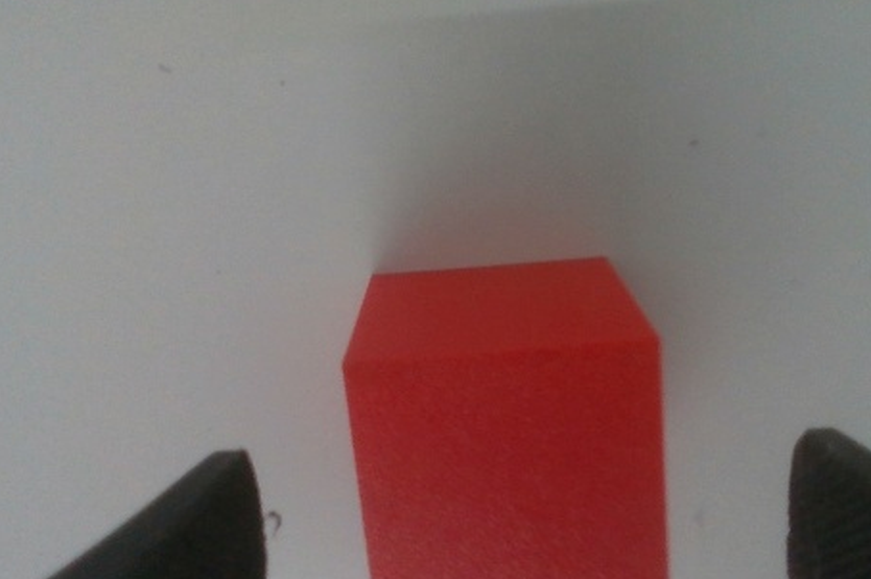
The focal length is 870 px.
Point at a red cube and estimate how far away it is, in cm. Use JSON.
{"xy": [505, 353], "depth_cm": 12.4}
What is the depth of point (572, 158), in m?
0.171
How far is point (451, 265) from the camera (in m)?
0.174
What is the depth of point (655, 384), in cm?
12.7
